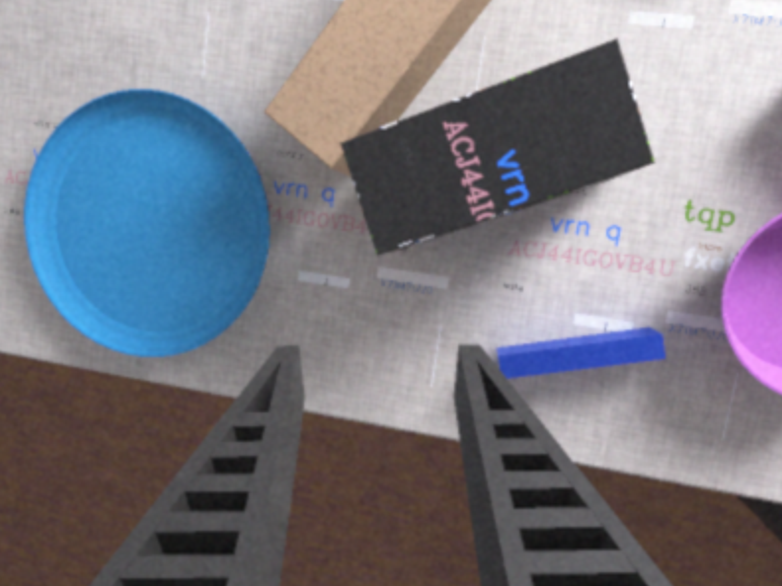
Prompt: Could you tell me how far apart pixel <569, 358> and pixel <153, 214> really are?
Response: 0.253 m

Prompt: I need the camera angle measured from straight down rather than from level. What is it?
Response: 11 degrees

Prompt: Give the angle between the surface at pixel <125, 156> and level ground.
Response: 0 degrees

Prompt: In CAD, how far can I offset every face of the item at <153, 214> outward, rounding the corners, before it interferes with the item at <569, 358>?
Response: 0.138 m

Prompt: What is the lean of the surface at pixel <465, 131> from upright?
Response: 90 degrees

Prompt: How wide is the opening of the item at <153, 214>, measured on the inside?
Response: 0.154 m

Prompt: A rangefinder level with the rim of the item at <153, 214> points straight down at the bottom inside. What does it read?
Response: 0.010 m

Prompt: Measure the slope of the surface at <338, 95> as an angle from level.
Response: 0 degrees

